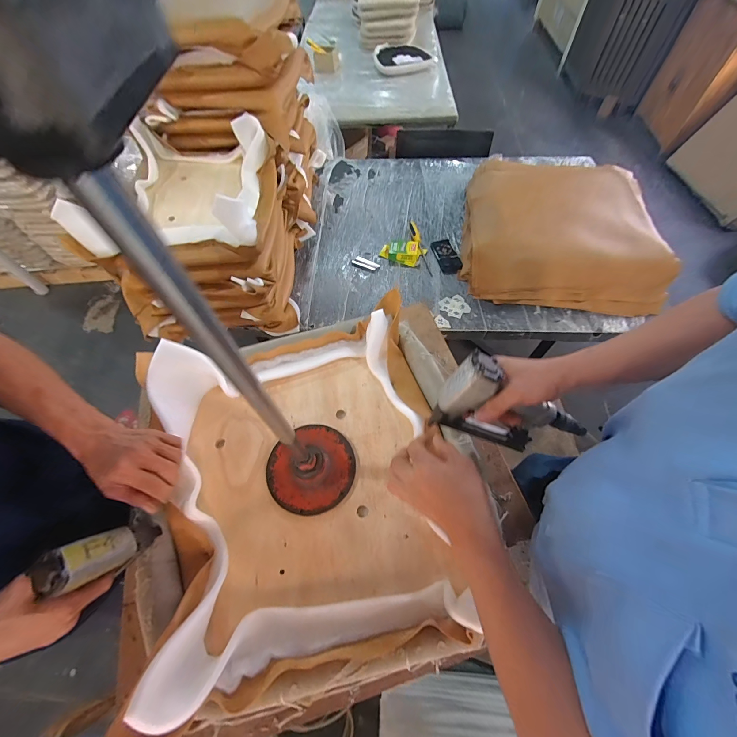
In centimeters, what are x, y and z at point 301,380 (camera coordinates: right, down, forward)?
(-13.4, 2.3, 63.1)

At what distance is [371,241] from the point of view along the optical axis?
1327mm

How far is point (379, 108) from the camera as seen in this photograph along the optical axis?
2.164 m

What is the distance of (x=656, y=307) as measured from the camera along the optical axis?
1042 mm

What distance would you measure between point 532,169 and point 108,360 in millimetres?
2619

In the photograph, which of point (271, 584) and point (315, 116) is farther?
point (315, 116)

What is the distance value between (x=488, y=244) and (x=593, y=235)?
34.9cm

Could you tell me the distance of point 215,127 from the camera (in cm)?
100.9

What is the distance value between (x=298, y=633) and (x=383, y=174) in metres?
1.731

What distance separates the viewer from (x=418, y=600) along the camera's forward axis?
43.8 centimetres

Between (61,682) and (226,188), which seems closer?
(226,188)

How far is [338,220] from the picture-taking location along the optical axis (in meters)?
1.382

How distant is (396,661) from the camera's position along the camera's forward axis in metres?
0.402

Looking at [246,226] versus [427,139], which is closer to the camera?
[246,226]

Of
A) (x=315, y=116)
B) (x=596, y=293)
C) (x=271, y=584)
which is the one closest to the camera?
(x=271, y=584)

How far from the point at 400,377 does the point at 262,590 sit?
0.403m

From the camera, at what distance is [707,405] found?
0.677ft

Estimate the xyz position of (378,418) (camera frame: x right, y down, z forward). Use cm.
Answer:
(1.8, 9.1, 57.9)

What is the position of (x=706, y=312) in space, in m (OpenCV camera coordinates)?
(0.357, -0.059, 0.334)

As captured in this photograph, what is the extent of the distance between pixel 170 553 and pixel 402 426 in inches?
15.99

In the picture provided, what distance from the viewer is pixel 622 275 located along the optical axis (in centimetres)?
103.2

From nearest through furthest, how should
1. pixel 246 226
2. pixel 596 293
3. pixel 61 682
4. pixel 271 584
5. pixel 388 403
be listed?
1. pixel 271 584
2. pixel 388 403
3. pixel 246 226
4. pixel 596 293
5. pixel 61 682

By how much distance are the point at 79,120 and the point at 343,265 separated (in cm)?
124.5
